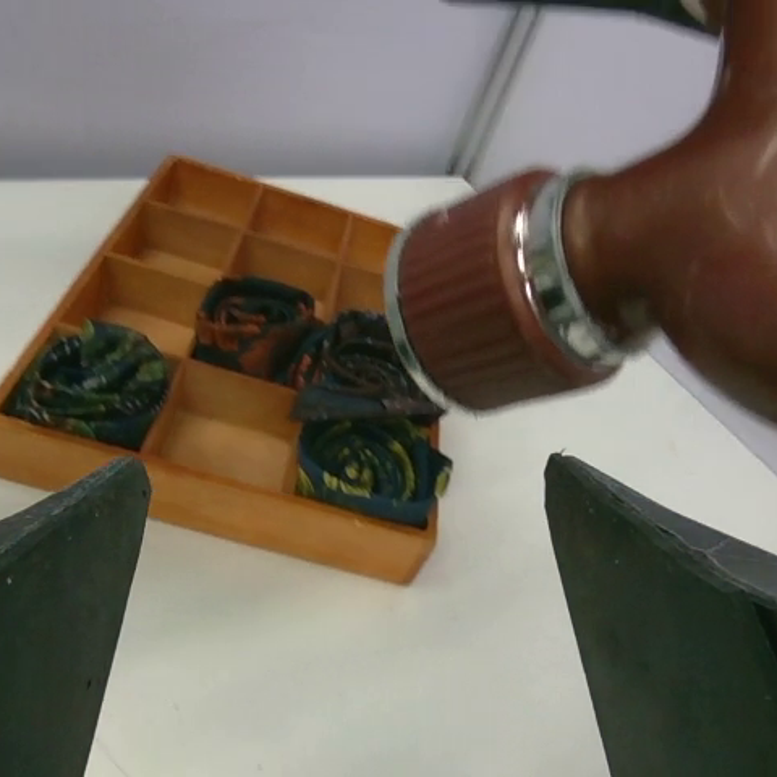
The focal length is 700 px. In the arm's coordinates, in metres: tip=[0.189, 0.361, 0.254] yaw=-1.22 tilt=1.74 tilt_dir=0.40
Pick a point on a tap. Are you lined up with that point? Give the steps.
Tap: at (737, 243)
Where the gripper would land if it went straight down: (343, 469)
Error right in the image ~ 0.025 m
Error up in the image ~ -0.030 m (as if seen from straight overhead; perspective puts the point's pixel above the landing spot)
Image right, in the arm's axes = (cos(yaw), sin(yaw)) = (cos(-1.22), sin(-1.22)) = (0.344, -0.939)
Image up, in the arm's axes = (-sin(yaw), cos(yaw)) = (0.939, 0.344)
Move = error right * image right + error up * image up = 0.025 * (0.344, -0.939) + (-0.030) * (0.939, 0.344) = (-0.020, -0.034) m
Goal = tip + move = (0.189, 0.361) + (-0.020, -0.034) = (0.169, 0.327) m
Distance to move = sqrt((-0.020)**2 + (-0.034)**2) = 0.039 m
Lined up (within 0.02 m)? 0.039 >= 0.02, so no
